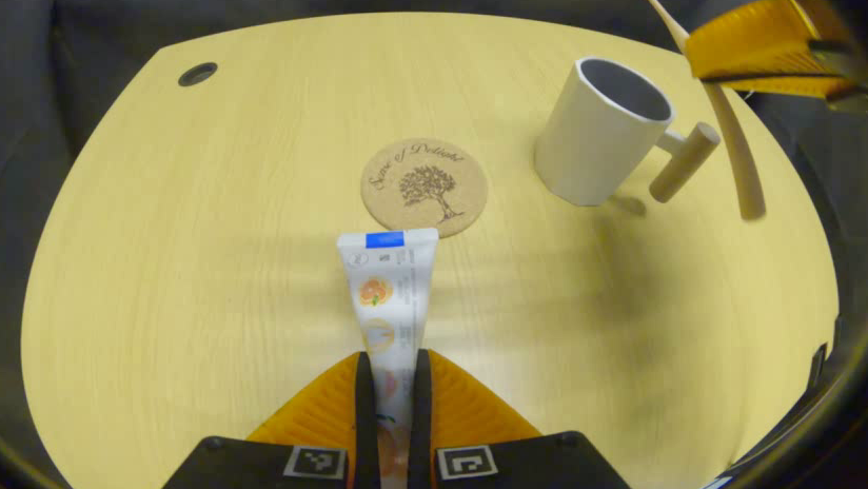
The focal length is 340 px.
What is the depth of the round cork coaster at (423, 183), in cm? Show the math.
Physical size ≈ 9.7 cm
Edges: (361, 176), (486, 196)
Size in pixels = √((486 − 361)² + (196 − 176)²) = 127 px
Distance = focal length × physical size / size in pixels = 340 × 9.7 / 127 = 26.0 cm
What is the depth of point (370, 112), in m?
0.306
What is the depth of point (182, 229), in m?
0.229
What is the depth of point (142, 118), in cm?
31.5
